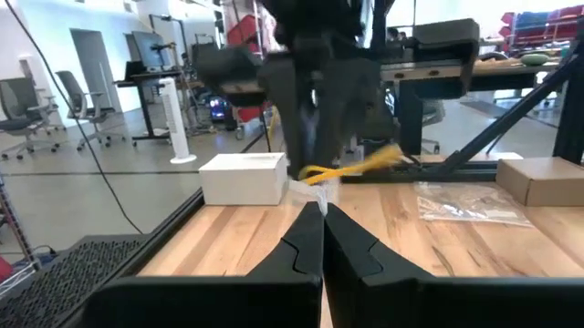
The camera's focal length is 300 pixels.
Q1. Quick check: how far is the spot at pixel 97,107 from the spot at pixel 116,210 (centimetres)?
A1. 263.1 centimeters

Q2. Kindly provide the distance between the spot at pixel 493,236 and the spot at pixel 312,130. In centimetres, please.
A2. 39.2 centimeters

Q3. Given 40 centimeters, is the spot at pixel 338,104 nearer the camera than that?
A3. Yes

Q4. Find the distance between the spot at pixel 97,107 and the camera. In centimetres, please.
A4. 414.3 centimeters

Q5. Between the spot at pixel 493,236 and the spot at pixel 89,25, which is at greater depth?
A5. The spot at pixel 89,25

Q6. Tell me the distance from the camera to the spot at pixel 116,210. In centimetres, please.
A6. 226.2 centimeters

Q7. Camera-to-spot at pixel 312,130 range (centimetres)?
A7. 19.8 centimeters

